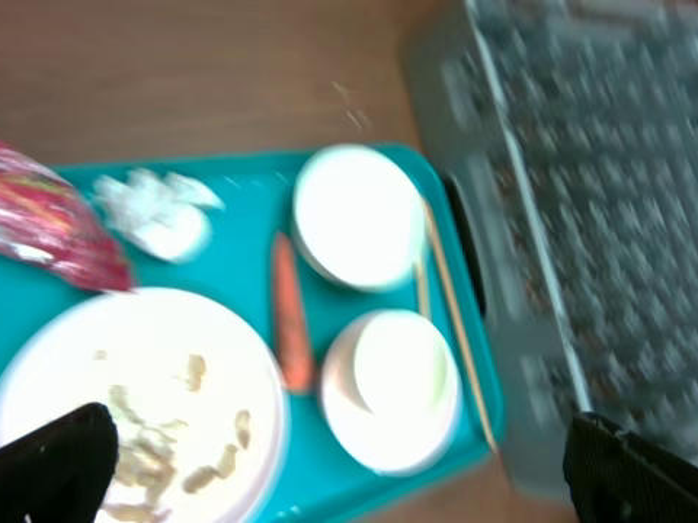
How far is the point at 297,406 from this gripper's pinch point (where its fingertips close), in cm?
29.8

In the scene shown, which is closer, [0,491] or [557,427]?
[0,491]

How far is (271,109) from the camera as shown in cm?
43.0

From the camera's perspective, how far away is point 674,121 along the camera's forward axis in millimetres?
673

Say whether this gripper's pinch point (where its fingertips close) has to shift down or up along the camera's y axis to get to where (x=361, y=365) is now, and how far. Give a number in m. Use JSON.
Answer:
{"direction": "down", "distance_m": 0.038}

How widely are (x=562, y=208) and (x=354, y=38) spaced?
0.977 feet

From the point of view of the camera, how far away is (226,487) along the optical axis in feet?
1.10

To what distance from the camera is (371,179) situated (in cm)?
40.3

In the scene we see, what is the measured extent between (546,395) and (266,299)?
0.25 meters

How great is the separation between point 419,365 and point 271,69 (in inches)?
11.80

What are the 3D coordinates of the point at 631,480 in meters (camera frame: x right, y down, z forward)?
(0.045, 0.035, 0.075)

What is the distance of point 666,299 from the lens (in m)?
0.58

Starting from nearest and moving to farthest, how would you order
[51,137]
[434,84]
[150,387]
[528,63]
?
[150,387] < [51,137] < [434,84] < [528,63]

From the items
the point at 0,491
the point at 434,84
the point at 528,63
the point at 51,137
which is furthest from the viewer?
the point at 528,63

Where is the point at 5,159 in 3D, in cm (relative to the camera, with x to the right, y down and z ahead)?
(-22.4, -6.7, 30.1)

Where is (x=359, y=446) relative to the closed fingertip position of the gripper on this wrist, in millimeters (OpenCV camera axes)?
(10, 102, 251)

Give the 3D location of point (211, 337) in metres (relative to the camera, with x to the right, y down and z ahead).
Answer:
(-0.103, 0.057, 0.351)

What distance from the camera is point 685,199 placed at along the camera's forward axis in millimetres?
643

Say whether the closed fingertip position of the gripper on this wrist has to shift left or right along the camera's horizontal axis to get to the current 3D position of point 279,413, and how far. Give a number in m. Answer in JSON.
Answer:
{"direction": "left", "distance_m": 0.050}

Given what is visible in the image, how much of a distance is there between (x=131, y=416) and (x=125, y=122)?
22.5cm

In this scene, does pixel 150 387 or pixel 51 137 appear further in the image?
pixel 51 137

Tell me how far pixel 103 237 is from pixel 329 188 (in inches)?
6.69

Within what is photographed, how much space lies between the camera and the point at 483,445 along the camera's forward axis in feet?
1.41

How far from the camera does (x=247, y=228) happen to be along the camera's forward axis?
1.291ft

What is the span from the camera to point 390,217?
0.40 meters

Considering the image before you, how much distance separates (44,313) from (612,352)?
0.55 m
